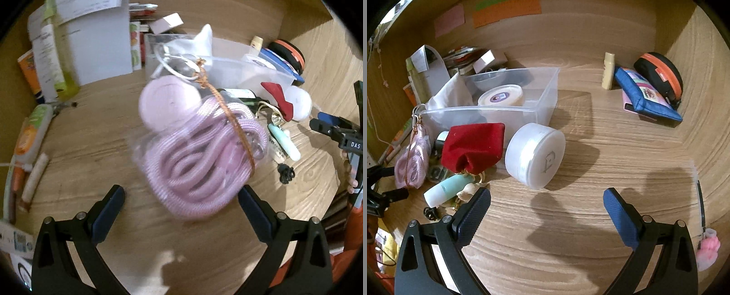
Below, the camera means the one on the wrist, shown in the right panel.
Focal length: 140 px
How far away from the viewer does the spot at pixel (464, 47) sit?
It's roughly 288mm from the lens.

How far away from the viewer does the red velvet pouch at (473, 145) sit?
It's roughly 142mm from the lens.

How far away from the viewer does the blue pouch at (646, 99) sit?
It's roughly 186mm from the lens.

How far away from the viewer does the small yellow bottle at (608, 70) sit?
It's roughly 280mm from the lens.

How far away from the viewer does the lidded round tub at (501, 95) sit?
It's roughly 182mm from the lens.

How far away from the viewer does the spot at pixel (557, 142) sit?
It's roughly 134mm from the lens.

